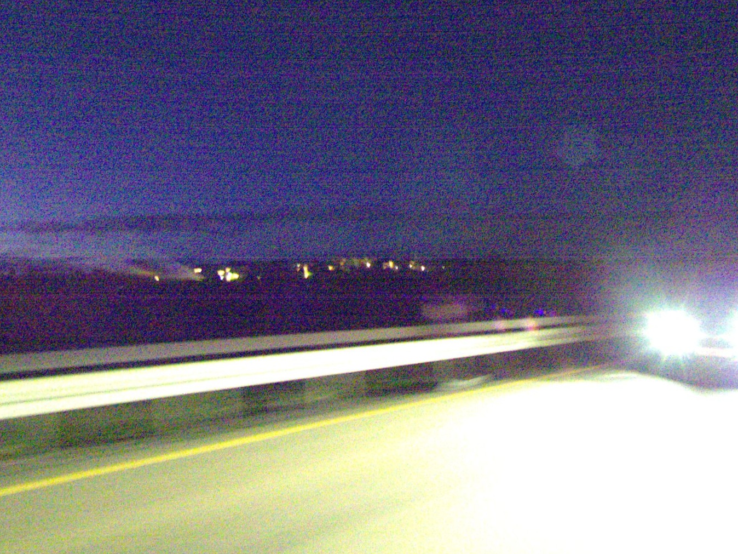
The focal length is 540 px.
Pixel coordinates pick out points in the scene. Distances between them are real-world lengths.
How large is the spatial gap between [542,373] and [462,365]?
5.27 feet

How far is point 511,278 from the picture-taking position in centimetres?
4443

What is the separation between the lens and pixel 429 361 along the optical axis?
8790 millimetres

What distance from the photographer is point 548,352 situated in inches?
512

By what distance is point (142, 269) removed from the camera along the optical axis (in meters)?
67.2

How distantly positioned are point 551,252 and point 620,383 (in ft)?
126

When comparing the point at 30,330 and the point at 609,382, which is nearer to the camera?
the point at 609,382

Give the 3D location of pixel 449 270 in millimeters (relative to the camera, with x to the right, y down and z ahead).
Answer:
(6638, -478, 45482)

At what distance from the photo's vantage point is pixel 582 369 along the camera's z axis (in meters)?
9.88

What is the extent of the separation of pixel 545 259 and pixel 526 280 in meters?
5.49

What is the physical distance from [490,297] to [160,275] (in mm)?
47449

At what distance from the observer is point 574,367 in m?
10.0

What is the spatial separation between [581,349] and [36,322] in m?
12.4

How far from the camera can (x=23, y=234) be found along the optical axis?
110ft

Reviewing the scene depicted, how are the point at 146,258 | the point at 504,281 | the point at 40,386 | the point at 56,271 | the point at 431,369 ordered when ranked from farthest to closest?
1. the point at 146,258
2. the point at 56,271
3. the point at 504,281
4. the point at 431,369
5. the point at 40,386

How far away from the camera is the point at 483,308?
4591 cm

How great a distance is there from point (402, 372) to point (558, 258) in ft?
126

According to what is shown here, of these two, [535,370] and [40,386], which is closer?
[40,386]

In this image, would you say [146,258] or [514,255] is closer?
[514,255]

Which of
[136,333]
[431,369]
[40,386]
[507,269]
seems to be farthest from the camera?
[507,269]

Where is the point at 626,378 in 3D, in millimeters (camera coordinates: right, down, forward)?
(4168, 1586, 9023)

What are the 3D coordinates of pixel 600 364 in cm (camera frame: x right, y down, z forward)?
(444, 161, 1064)

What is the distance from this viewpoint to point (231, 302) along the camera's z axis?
7054 centimetres
